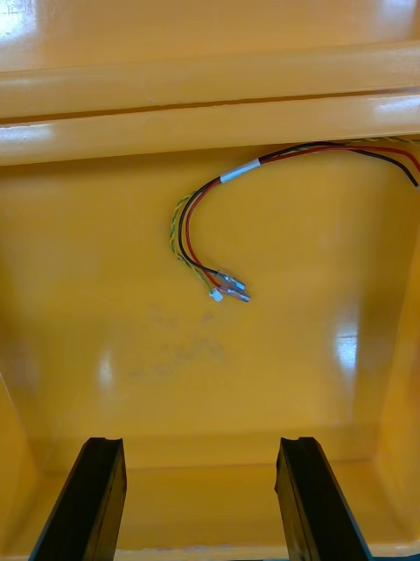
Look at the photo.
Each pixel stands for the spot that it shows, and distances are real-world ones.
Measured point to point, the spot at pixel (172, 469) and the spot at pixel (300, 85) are 31.1 centimetres apart.
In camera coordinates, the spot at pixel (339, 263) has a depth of 22.8 centimetres.
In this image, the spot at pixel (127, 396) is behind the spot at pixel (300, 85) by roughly 14.7 centimetres.
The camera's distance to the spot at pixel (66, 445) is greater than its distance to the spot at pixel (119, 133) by 16.5 centimetres.
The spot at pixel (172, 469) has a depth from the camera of 31.1 centimetres.
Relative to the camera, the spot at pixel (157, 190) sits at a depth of 20.7 centimetres.
